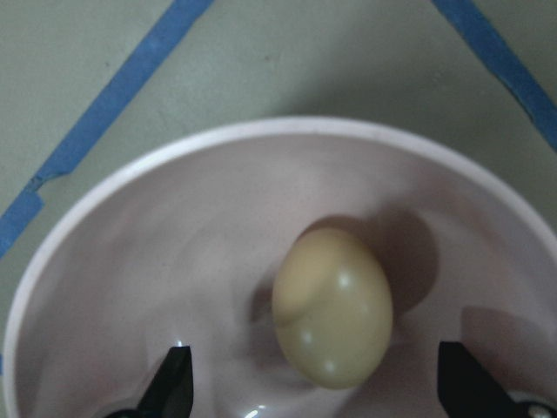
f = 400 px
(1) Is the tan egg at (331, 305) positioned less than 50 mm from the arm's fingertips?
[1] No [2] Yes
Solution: [2]
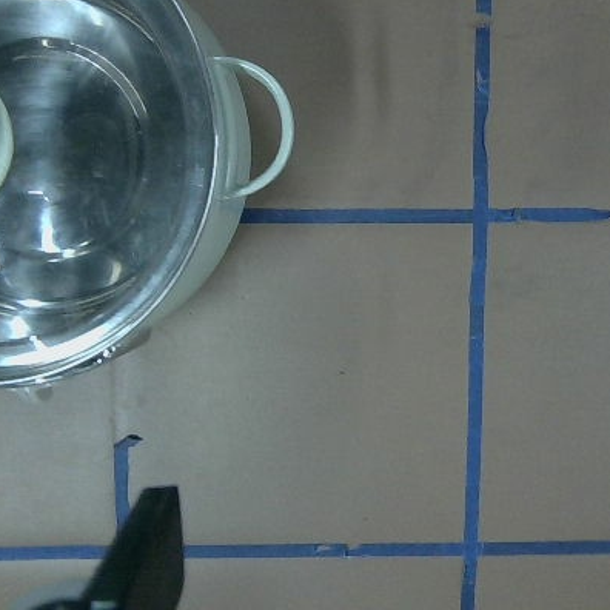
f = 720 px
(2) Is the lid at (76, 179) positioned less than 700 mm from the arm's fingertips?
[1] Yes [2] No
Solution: [1]
